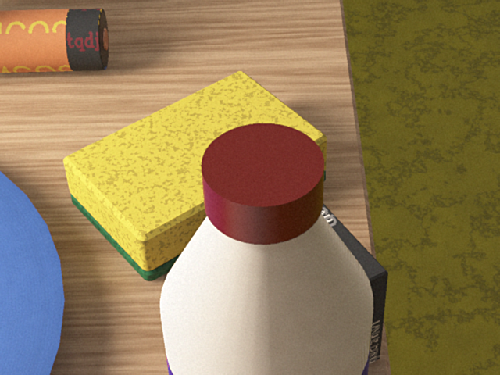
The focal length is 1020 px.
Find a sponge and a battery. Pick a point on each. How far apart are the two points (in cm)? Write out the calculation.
Sponge: at (163, 169), depth: about 45.1 cm
Battery: at (53, 40), depth: about 52.9 cm
Gap across the image: about 9.4 cm
Depth gap = 52.9 - 45.1 = 7.8 cm
Total distance = sqrt(gap across the image^2 + depth gap^2) = sqrt(9.4^2 + 7.8^2) = 12.2 cm
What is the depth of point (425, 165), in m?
1.686
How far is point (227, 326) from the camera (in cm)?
25.8
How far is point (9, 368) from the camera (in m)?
0.395
